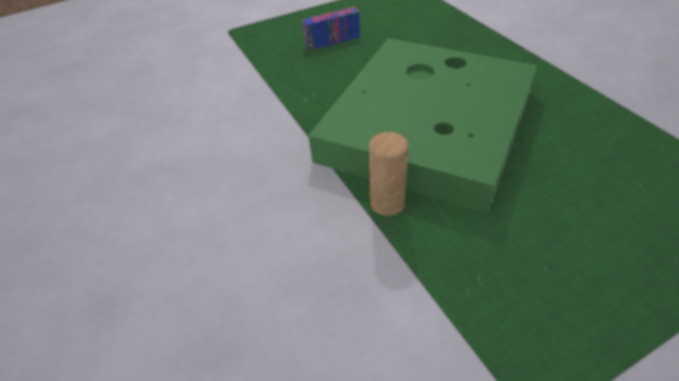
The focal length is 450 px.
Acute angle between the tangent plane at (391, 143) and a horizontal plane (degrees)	0
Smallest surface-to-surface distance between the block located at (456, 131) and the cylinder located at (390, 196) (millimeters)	7
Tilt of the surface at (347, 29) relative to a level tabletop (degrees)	90
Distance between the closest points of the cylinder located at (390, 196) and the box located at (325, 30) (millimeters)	260
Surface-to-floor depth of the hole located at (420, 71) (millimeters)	7
